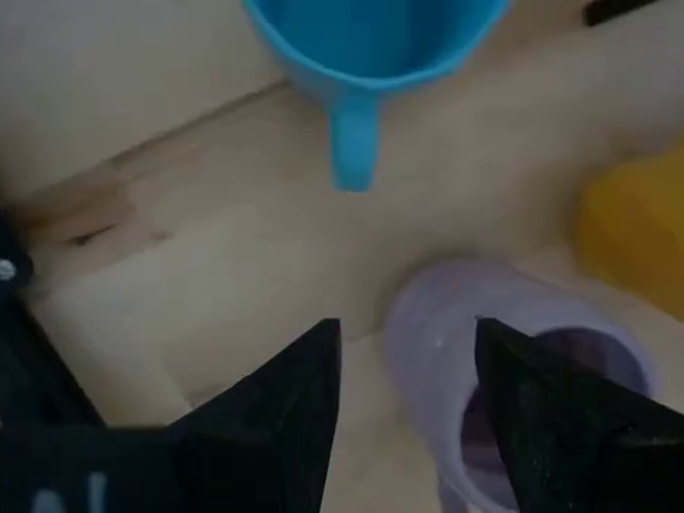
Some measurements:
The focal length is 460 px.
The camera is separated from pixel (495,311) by 16.9cm.
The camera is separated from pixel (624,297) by 27.5cm.
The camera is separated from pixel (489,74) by 23.9cm.
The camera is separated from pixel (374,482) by 27.8cm.
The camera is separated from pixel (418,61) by 21.9cm.
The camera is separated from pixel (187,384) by 25.0cm.
